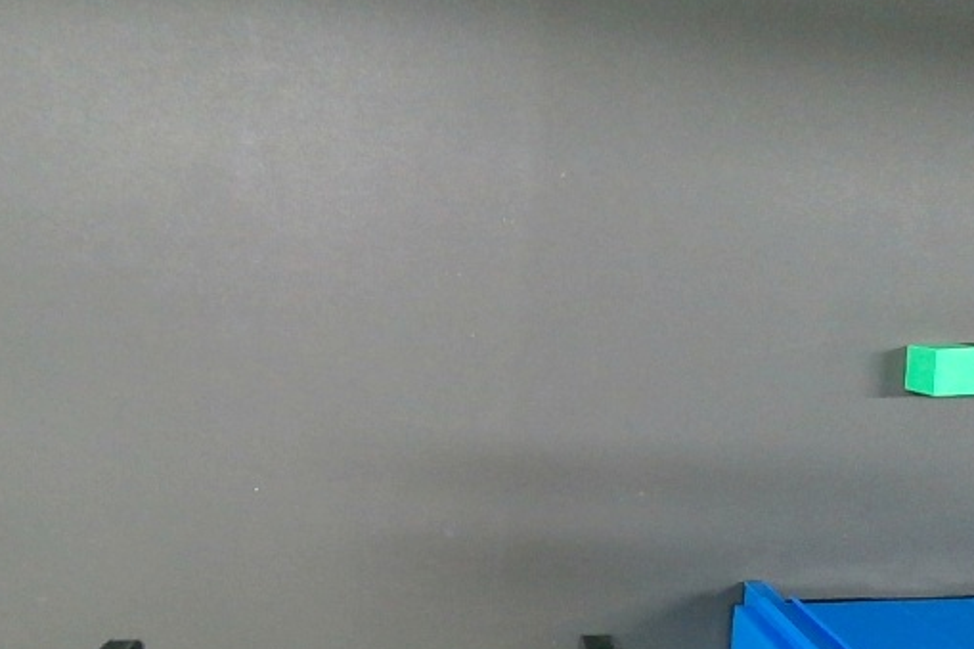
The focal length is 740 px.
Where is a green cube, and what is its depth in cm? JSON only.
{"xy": [944, 370], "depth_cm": 55.4}
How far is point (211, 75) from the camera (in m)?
0.537
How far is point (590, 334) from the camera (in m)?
0.570
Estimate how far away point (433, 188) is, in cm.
55.3
